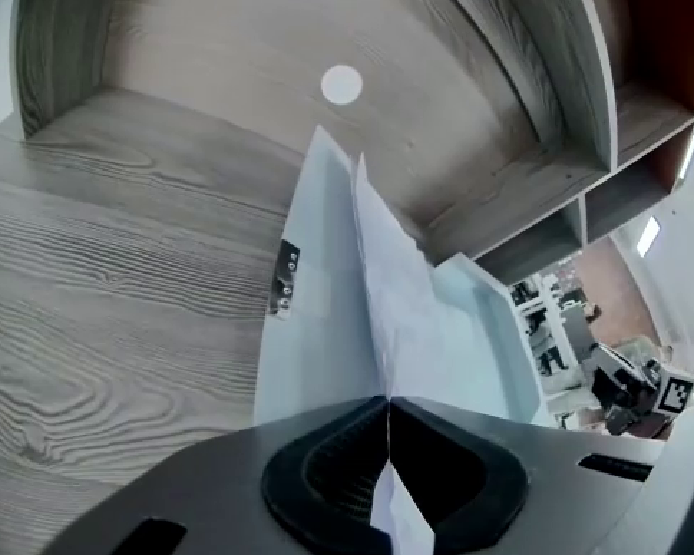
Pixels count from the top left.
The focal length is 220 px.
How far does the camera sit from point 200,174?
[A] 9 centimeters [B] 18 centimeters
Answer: [B]
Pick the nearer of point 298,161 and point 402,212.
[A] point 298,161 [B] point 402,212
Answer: [A]
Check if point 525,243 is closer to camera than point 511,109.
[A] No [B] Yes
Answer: [A]
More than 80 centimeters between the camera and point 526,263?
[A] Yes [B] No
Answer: [B]
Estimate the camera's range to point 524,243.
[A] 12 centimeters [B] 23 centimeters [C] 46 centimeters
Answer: [C]
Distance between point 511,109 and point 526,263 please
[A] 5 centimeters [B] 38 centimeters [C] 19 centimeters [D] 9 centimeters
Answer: [B]
